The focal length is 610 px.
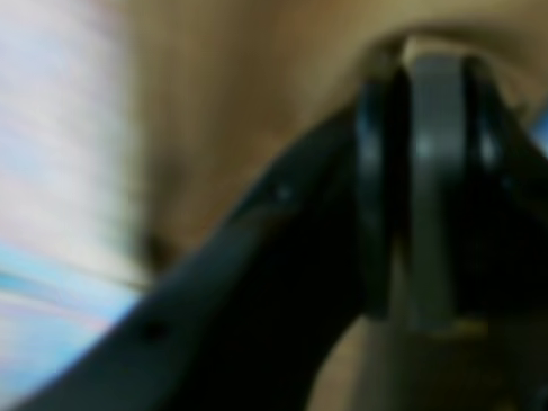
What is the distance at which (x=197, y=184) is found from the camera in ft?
0.59

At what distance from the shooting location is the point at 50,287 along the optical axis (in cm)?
21.2

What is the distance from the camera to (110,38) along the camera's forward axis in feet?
0.64

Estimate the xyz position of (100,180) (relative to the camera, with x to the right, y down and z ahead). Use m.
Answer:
(-0.049, -0.008, 0.201)

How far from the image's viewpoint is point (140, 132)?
19.2cm

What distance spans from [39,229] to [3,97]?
0.04m

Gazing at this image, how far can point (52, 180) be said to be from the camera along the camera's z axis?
0.21 m

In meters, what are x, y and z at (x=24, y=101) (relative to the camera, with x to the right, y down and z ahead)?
(-0.074, -0.033, 0.209)

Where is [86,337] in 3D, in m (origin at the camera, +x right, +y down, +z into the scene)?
(-0.053, 0.038, 0.209)

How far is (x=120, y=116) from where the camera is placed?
0.20 m

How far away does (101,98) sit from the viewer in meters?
0.20

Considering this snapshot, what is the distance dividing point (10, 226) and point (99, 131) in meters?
0.04

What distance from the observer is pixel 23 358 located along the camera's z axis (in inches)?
8.61

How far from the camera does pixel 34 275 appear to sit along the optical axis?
215 millimetres
